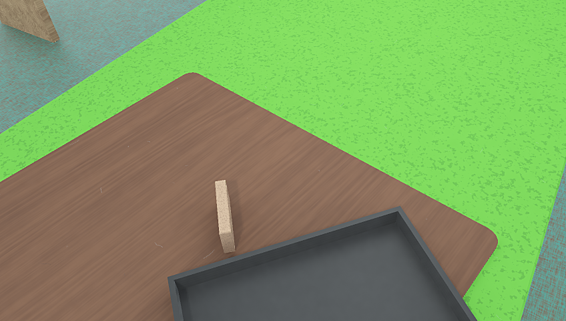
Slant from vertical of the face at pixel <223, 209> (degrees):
90°
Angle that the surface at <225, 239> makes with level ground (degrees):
90°
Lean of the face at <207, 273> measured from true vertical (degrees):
1°
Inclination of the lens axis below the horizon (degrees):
45°
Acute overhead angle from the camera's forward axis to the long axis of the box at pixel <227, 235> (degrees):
7°
